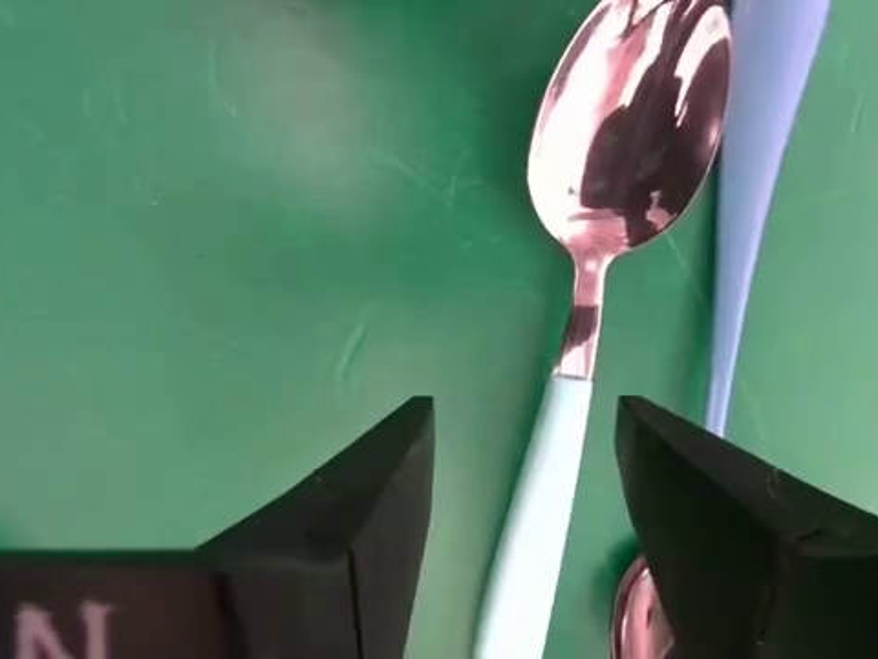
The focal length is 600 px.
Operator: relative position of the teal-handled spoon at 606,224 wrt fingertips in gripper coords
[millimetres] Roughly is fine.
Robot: 16 millimeters right, 31 millimeters up and 31 millimeters forward, gripper frame.
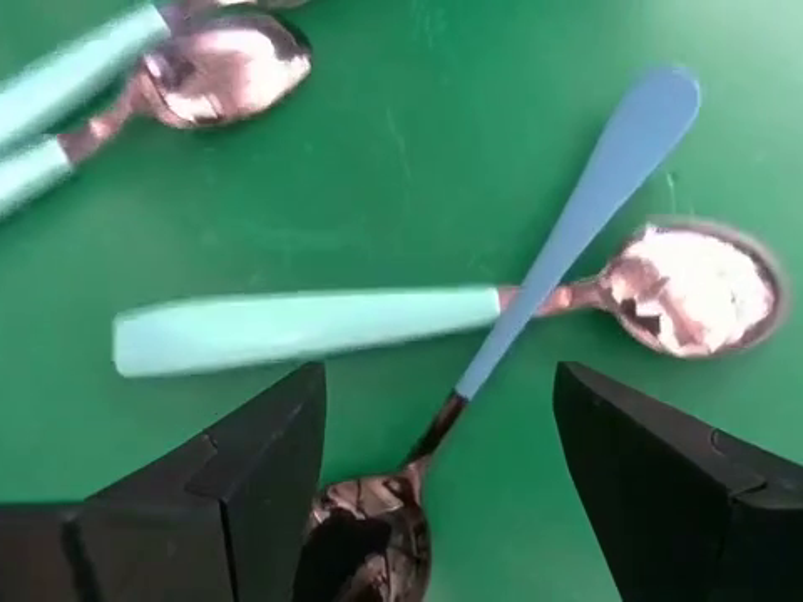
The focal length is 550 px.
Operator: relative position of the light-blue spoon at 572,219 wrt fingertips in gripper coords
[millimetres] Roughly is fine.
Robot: 37 millimeters right, 22 millimeters up and 54 millimeters forward, gripper frame.
